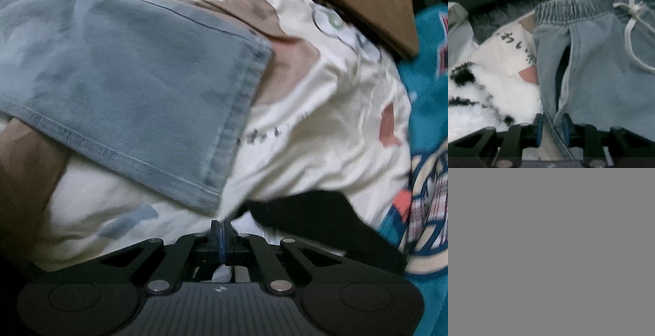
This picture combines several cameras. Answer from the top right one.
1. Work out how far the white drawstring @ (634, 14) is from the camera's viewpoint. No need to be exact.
It's 9in away.
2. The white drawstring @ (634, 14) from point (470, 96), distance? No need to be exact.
11in or so.
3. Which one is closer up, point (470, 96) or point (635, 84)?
The closer one is point (470, 96).
